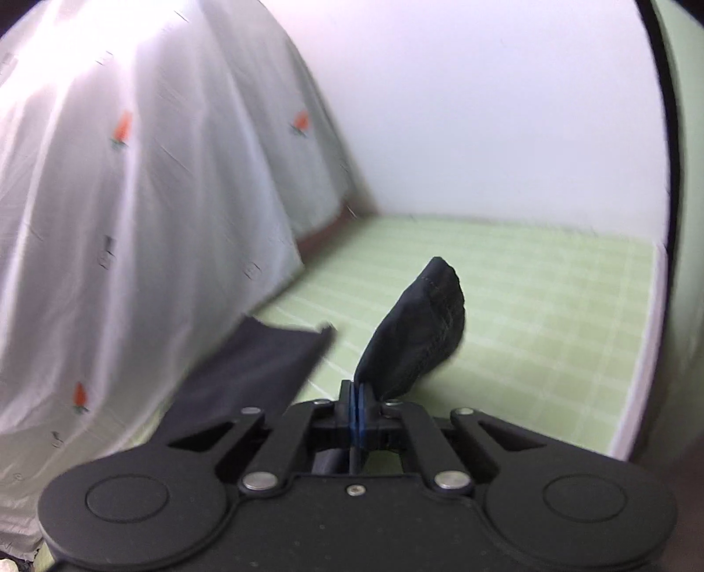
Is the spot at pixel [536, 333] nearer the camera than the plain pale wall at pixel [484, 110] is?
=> yes
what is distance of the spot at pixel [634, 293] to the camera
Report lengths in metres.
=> 0.267 metres
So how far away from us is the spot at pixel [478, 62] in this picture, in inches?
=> 12.9 inches
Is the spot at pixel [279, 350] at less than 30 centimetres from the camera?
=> no
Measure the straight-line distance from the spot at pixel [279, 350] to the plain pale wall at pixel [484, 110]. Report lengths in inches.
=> 18.0 inches
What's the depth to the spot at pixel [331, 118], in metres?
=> 0.578 metres
